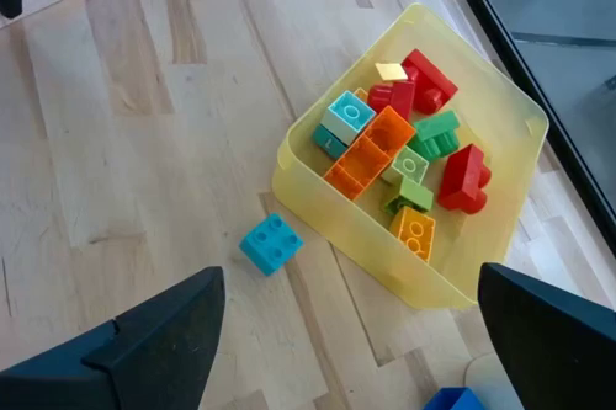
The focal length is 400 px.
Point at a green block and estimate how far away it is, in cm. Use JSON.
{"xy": [408, 195], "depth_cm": 33.7}
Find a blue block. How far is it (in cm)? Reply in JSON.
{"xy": [271, 244], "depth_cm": 28.4}
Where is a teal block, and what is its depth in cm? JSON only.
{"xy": [327, 140], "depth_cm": 34.4}
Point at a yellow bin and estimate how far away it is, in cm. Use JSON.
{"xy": [502, 117], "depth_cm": 43.5}
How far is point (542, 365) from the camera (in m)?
0.081
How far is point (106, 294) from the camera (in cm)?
24.9
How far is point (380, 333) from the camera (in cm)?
31.4
